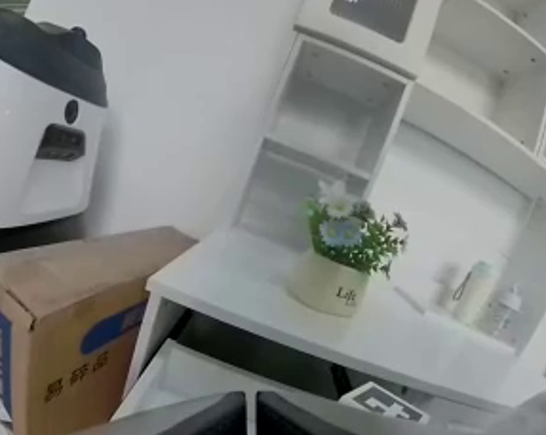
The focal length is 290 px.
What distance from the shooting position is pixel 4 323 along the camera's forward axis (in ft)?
0.83

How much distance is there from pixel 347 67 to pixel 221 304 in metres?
0.64

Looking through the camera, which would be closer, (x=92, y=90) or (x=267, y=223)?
(x=92, y=90)

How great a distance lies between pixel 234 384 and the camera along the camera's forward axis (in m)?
0.37

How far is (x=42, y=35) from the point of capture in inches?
16.01

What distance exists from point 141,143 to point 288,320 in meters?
0.79

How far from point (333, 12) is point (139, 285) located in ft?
2.34

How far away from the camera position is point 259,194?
0.88 m

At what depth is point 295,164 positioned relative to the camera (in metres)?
0.85

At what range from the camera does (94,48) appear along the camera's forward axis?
0.55 metres

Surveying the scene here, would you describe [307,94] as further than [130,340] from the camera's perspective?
Yes

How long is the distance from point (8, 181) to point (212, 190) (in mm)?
558

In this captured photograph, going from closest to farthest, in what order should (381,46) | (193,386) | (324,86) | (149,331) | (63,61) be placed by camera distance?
(149,331)
(193,386)
(63,61)
(381,46)
(324,86)

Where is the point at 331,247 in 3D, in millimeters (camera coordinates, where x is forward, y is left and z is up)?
(413, -86, -43)

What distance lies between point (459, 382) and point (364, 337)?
0.537ft

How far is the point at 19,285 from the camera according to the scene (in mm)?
280

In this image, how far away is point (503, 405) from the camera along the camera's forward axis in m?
0.32

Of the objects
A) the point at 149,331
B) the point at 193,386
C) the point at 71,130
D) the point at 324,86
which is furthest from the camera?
the point at 324,86

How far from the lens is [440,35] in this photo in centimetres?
79.9

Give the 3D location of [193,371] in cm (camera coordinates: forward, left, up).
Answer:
(37.4, 11.6, -22.6)

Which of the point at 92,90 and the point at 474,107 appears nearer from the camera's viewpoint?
the point at 92,90

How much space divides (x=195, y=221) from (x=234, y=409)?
0.84 meters

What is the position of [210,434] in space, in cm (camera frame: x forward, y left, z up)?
(6.9, 1.8, -6.3)
